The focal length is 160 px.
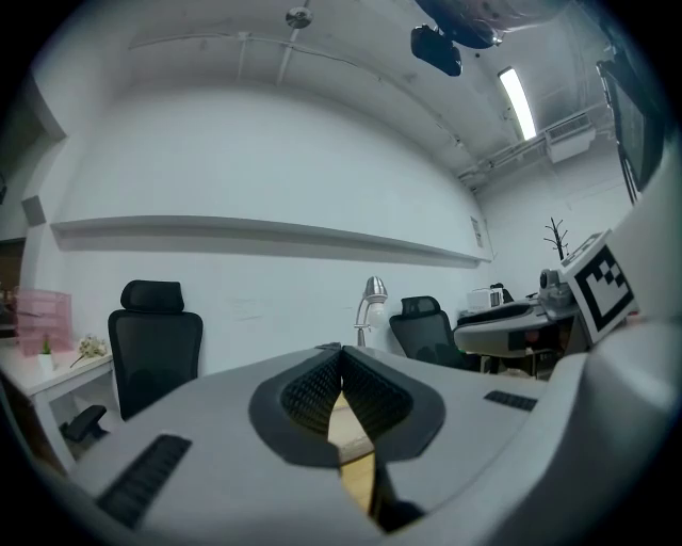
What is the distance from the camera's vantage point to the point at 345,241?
45.27 inches

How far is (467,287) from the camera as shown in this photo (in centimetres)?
196.9

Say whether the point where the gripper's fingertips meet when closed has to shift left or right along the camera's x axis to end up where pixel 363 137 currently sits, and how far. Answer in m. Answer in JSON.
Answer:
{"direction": "right", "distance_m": 0.213}

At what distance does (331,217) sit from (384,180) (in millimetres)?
709

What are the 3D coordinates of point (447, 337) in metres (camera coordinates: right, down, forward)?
(0.797, 0.510, 1.036)

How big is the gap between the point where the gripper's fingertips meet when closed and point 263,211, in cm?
86.3

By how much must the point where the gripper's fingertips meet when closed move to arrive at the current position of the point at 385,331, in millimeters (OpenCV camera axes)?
(328, 416, 1059)

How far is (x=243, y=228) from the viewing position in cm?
82.5

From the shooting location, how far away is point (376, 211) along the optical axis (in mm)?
1153

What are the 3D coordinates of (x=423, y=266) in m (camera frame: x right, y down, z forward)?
(0.834, -0.041, 1.530)

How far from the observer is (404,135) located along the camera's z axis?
1.753 m

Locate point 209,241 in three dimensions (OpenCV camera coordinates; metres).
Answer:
(-0.735, -0.159, 0.743)

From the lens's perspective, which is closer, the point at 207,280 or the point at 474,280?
the point at 207,280

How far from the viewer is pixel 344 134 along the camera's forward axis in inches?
46.93

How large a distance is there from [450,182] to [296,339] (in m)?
2.974

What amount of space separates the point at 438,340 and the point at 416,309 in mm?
284

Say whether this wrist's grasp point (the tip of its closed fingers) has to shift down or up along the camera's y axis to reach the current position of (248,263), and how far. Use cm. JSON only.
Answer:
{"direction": "up", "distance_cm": 8.8}

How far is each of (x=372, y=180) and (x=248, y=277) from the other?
1.161 metres

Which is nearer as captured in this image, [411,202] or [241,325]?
[241,325]

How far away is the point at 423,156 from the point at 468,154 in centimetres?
83.6

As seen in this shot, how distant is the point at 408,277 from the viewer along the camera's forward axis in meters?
1.389

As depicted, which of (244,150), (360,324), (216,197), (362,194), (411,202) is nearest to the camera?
(360,324)

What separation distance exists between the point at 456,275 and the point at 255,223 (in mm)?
2258

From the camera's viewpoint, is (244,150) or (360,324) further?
(244,150)

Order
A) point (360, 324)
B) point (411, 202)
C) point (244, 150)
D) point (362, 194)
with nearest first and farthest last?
point (360, 324)
point (244, 150)
point (362, 194)
point (411, 202)

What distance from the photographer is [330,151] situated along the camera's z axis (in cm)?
107.4

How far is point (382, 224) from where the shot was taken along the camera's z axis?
1153 millimetres
